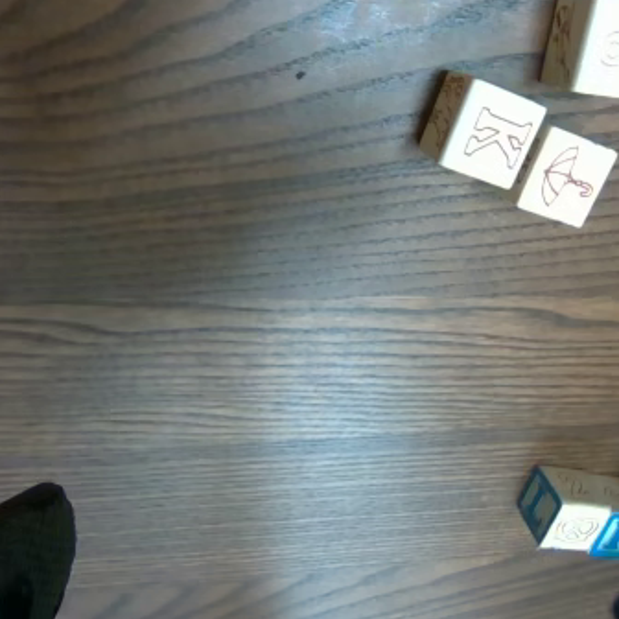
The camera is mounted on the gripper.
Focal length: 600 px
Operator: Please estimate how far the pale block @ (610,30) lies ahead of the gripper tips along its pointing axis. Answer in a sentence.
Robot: Looking down the gripper's axis, the fingertips are behind the pale block @ (610,30) by 14.3 cm.
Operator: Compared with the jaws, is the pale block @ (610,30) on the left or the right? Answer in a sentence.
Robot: In this image, the pale block @ (610,30) sits on the gripper's right.
